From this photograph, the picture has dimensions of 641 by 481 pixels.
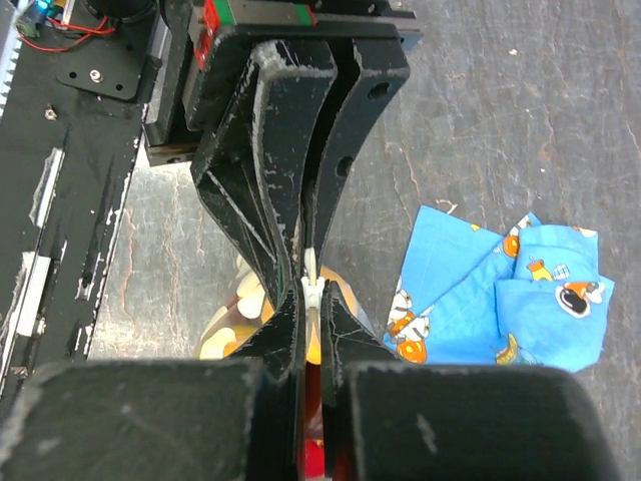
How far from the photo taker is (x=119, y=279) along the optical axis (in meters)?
0.358

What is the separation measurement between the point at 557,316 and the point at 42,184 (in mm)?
512

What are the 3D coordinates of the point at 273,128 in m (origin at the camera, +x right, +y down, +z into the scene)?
(-0.014, -0.033, 0.114)

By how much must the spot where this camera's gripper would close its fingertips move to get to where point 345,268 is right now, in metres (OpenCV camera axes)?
(0.027, 0.010, 0.252)

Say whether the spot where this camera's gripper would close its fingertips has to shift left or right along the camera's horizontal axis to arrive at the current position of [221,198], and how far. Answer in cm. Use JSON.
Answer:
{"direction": "left", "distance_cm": 4.4}

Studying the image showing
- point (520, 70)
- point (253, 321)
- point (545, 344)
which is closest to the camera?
point (253, 321)

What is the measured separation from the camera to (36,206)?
0.343 meters

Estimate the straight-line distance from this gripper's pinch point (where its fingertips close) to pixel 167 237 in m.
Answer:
0.262

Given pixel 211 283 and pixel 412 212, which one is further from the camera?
pixel 412 212

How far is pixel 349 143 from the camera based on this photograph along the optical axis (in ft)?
0.452

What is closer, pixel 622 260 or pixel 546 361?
pixel 546 361

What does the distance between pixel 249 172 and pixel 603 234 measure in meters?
0.483

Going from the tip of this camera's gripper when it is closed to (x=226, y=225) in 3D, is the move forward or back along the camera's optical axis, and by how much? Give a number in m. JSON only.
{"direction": "forward", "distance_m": 0.033}

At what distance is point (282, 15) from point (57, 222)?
0.337m

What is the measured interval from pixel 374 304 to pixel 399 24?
310mm

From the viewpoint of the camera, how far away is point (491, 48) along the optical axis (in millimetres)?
453

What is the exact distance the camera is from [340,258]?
40.1cm

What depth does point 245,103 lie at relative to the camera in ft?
0.388

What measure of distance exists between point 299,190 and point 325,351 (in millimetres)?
72

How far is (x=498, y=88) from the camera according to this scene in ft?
1.480

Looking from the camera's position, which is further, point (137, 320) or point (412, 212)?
point (412, 212)

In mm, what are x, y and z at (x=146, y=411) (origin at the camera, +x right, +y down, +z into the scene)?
(-14, 14, 32)

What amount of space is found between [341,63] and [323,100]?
1.5 cm

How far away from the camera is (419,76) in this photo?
0.431 meters

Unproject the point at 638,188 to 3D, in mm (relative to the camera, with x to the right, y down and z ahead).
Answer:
(399, -66, 484)

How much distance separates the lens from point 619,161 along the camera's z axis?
0.481m

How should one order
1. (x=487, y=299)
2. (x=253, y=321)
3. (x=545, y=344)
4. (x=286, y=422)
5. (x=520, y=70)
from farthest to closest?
1. (x=520, y=70)
2. (x=487, y=299)
3. (x=545, y=344)
4. (x=253, y=321)
5. (x=286, y=422)
